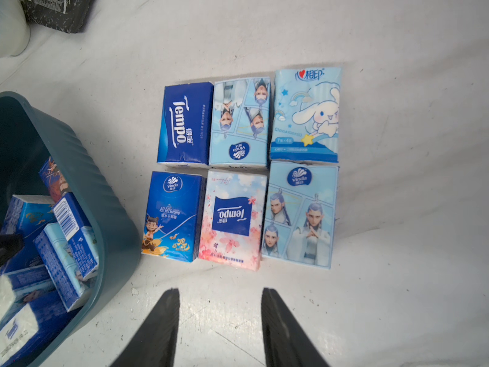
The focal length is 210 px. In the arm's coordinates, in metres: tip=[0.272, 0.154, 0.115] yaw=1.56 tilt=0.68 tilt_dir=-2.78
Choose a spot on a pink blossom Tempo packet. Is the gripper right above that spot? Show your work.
Pink blossom Tempo packet: at (235, 191)
Where the gripper would land: (246, 266)
Offset right in the image ≈ -0.009 m
Offset up in the image ≈ 0.056 m
Image right, in the arm's axes = (cos(yaw), sin(yaw)) = (cos(1.56), sin(1.56)) = (0.011, 1.000)
Image up, in the arm's axes = (-sin(yaw), cos(yaw)) = (-1.000, 0.011)
Move = offset right × image right + offset up × image up = -0.009 × (0.011, 1.000) + 0.056 × (-1.000, 0.011) = (-0.056, -0.008) m
Target = tip + move = (0.272, 0.154) + (-0.056, -0.008) = (0.216, 0.146) m
Distance to move = √((-0.056)² + (-0.008)²) = 0.057 m
Lined up (within 0.02 m)? 0.057 ≥ 0.02, so no
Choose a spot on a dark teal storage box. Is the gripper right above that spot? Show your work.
Dark teal storage box: at (12, 136)
Where the gripper would land: (246, 266)
Offset right in the image ≈ -0.290 m
Offset up in the image ≈ 0.126 m
Image right, in the arm's axes = (cos(yaw), sin(yaw)) = (cos(1.56), sin(1.56)) = (0.011, 1.000)
Image up, in the arm's axes = (-sin(yaw), cos(yaw)) = (-1.000, 0.011)
Move = offset right × image right + offset up × image up = -0.290 × (0.011, 1.000) + 0.126 × (-1.000, 0.011) = (-0.129, -0.289) m
Target = tip + move = (0.272, 0.154) + (-0.129, -0.289) = (0.143, -0.135) m
Distance to move = √((-0.129)² + (-0.289)²) = 0.316 m
Lined up (within 0.02 m)? 0.316 ≥ 0.02, so no
